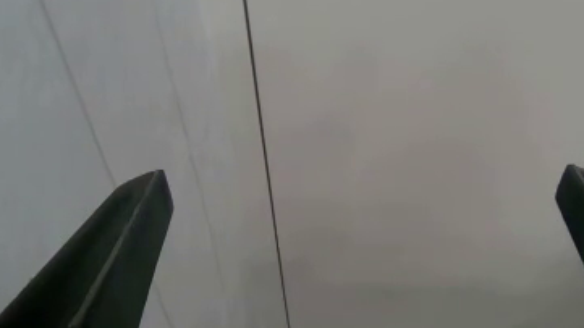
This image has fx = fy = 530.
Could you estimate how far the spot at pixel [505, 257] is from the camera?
About 53.5 centimeters
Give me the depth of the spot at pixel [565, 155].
About 44.7 centimeters
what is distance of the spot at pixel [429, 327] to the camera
About 62.7 centimeters
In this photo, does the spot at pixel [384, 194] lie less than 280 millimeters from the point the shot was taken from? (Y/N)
N
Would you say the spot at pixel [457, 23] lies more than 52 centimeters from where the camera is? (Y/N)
N
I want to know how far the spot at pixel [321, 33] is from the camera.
About 39.9 centimeters
